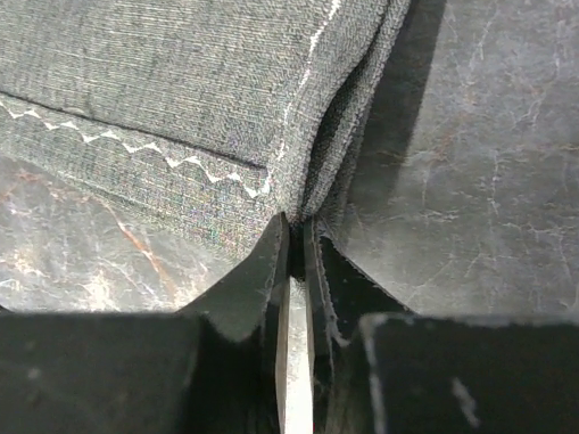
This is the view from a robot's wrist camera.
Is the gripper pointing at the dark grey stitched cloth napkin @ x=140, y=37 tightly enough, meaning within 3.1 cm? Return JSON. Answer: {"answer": false}
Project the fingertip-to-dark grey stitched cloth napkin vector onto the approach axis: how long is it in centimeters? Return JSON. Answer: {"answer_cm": 7.2}
